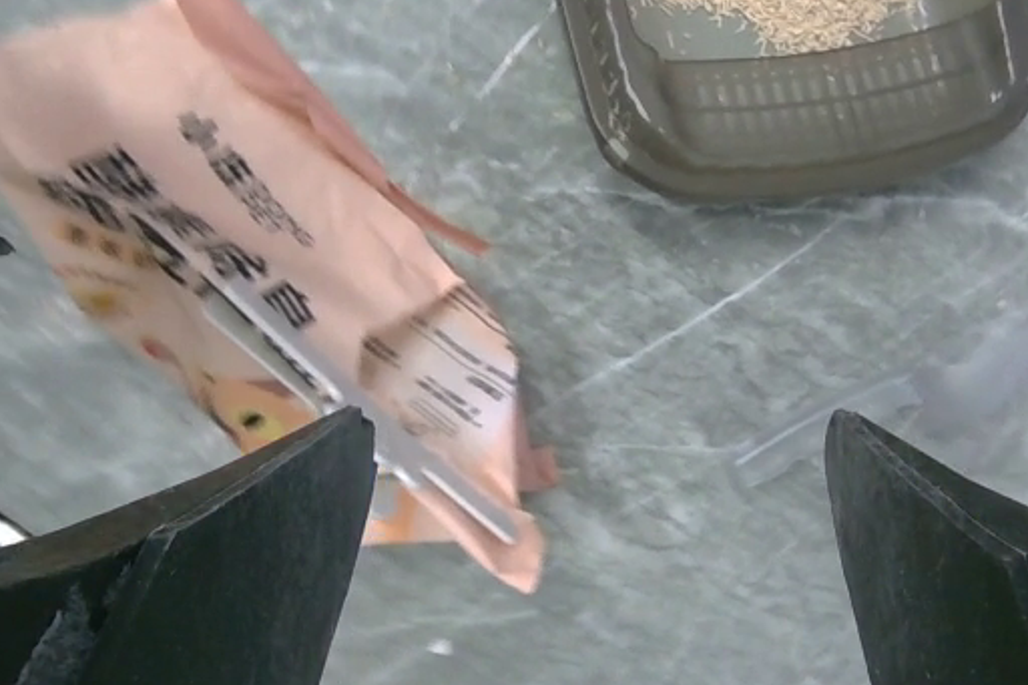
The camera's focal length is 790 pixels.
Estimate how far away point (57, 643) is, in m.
0.067
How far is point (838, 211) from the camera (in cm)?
48.8
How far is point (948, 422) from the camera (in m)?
0.484
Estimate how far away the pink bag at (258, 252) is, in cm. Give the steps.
Actual span ≈ 27.1 cm
Endpoints: (38, 31), (540, 537)
Apparent span = √((540 - 38)² + (537 - 31)²) = 713 px
Distance from the camera = focal length · actual span / apparent span = 790 · 27.1 / 713 = 30.0 cm
